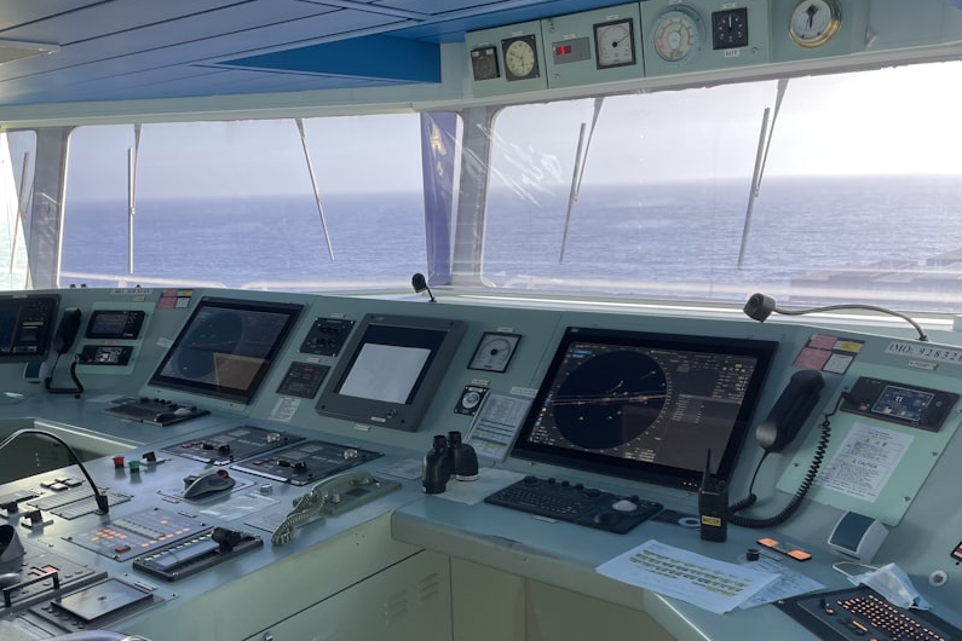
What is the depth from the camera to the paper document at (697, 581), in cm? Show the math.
Edges: (596, 569), (777, 578)
Real size across the view ~ 33.3 cm
Size in pixels = sqrt((777 - 596)**2 + (578 - 569)**2) = 181 px
Focal length ~ 870 px
Distance = focal length * real size / size in pixels = 870 * 33.3 / 181 = 160.1 cm
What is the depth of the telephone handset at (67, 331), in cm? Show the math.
Edges: (75, 308), (59, 354)
Real size across the view ~ 20.3 cm
Size in pixels = sqrt((75 - 59)**2 + (354 - 308)**2) = 49 px
Distance = focal length * real size / size in pixels = 870 * 20.3 / 49 = 360.4 cm
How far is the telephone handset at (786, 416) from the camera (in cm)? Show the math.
Edges: (818, 371), (764, 451)
Real size across the view ~ 20.6 cm
Size in pixels = sqrt((818 - 764)**2 + (451 - 371)**2) = 97 px
Distance = focal length * real size / size in pixels = 870 * 20.6 / 97 = 184.8 cm
